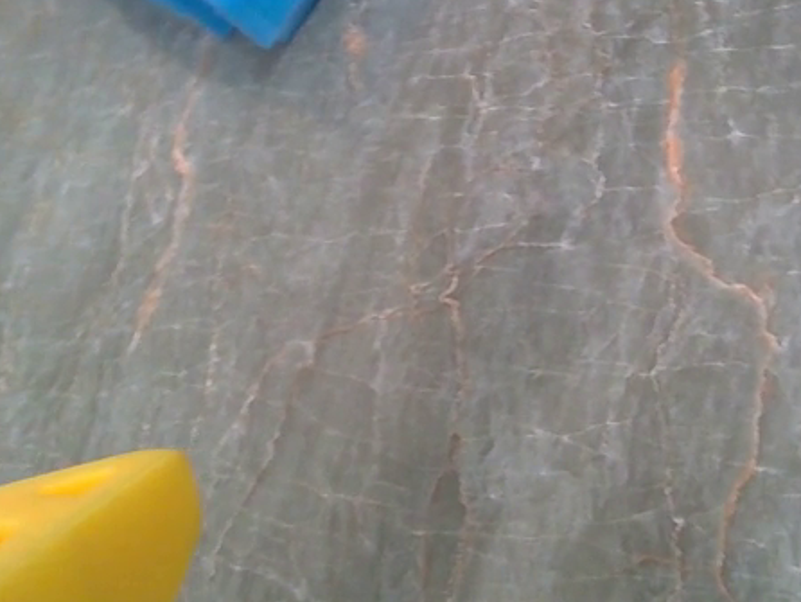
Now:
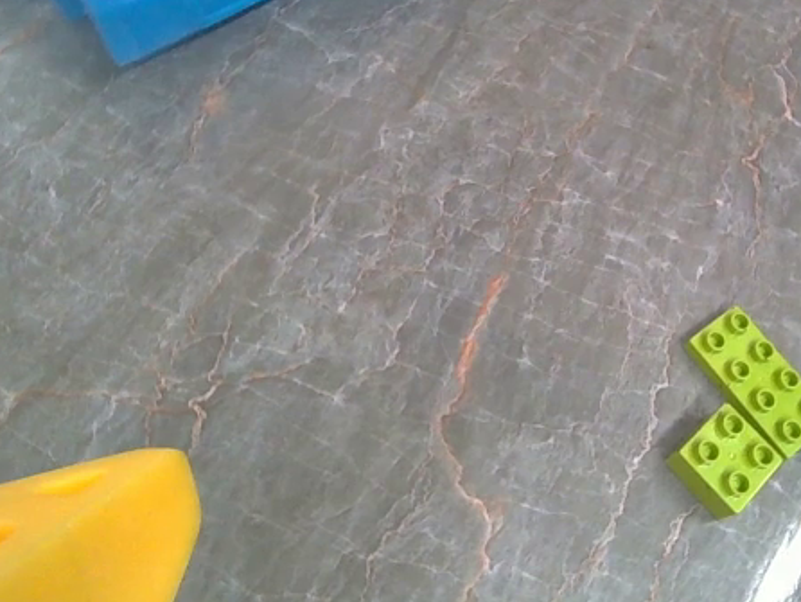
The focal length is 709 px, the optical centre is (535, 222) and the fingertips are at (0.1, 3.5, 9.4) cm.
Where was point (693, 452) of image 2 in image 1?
out of view
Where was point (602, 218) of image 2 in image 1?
out of view
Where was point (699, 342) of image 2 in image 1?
out of view
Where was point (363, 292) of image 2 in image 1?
[549, 140]
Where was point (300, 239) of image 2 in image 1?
[475, 121]
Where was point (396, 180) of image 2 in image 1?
[537, 27]
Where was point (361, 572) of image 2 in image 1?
[650, 388]
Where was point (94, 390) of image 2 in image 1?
[365, 317]
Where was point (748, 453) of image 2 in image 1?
out of view
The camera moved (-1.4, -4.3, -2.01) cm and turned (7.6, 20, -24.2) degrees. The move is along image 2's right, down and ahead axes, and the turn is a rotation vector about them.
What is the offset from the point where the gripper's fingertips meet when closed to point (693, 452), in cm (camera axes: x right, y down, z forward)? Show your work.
Same point in image 1: out of view, so can't triangulate
Estimated depth ≈ 27.9 cm
Right of the camera = (x - centre x) × depth / focal length = (693 - 535) × 27.9 / 709 = 6.2 cm
Down from the camera = (y - centre y) × depth / focal length = (452 - 222) × 27.9 / 709 = 9.1 cm
Offset = (right, down, depth) - fingertips = (6.2, 9.1, 27.9) - (0.1, 3.5, 9.4) = (6.1, 5.6, 18.5) cm
Would closing now pinch that exact spot? no
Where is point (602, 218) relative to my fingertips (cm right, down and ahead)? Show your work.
Same point in image 1: out of view, so can't triangulate
Estimated depth ≈ 35.0 cm
Right of the camera = (x - centre x) × depth / focal length = (602 - 535) × 35.0 / 709 = 3.3 cm
Down from the camera = (y - centre y) × depth / focal length = (218 - 222) × 35.0 / 709 = -0.2 cm
Offset = (right, down, depth) - fingertips = (3.3, -0.2, 35.0) - (0.1, 3.5, 9.4) = (3.2, -3.7, 25.6) cm
Would closing now pinch that exact spot? no
